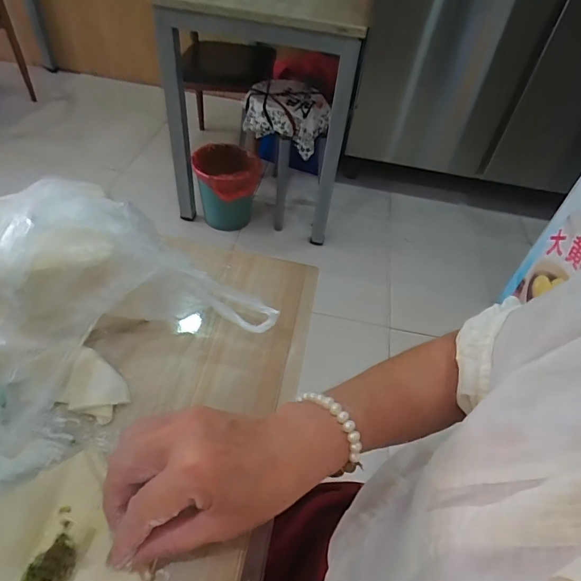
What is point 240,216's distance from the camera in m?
1.575

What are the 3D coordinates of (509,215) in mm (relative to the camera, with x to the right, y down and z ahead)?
(1079, -372, 2045)

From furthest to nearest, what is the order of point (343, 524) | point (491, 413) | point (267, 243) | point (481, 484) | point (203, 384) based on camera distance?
point (267, 243)
point (343, 524)
point (203, 384)
point (491, 413)
point (481, 484)

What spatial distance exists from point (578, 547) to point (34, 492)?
294 mm

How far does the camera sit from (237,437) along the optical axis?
0.800 feet

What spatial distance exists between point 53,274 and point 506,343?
1.078 ft

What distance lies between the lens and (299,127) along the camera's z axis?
1387mm

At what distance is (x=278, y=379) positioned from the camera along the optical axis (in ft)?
1.144

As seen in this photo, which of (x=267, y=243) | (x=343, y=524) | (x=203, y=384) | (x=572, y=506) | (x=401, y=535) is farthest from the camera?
(x=267, y=243)

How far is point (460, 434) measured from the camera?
26.6 cm

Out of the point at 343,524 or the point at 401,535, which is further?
the point at 343,524

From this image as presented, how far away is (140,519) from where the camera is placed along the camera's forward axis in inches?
8.76

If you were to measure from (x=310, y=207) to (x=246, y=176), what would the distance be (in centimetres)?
42.5

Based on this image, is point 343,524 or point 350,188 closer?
point 343,524

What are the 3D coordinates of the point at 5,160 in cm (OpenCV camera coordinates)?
(-124.9, -57.2, 181.8)

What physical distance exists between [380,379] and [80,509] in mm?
221

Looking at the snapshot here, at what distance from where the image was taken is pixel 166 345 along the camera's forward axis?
360mm

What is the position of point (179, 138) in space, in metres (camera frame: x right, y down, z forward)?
(-0.362, -0.497, 1.355)

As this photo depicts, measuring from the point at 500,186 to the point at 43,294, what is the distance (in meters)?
2.150

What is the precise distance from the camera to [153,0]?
43.43 inches

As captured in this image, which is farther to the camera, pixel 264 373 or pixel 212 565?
pixel 264 373

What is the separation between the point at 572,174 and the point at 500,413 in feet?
7.700

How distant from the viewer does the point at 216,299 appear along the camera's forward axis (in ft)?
1.150
